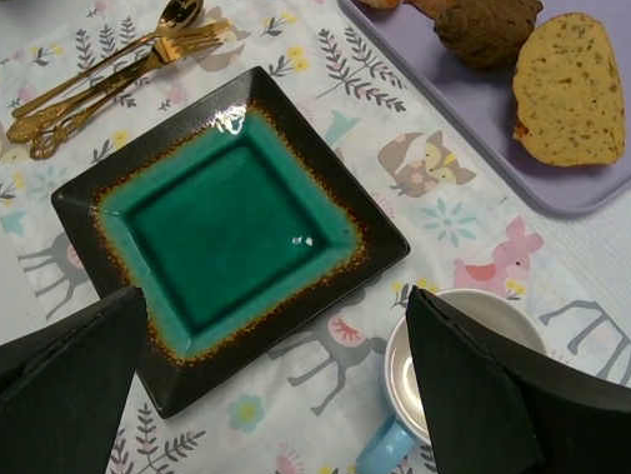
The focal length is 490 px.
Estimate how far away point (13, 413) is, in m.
0.080
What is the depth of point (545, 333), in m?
0.338
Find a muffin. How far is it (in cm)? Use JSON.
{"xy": [485, 23], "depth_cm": 35.3}
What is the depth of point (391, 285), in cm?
36.0
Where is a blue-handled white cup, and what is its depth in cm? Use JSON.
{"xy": [401, 378], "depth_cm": 24.9}
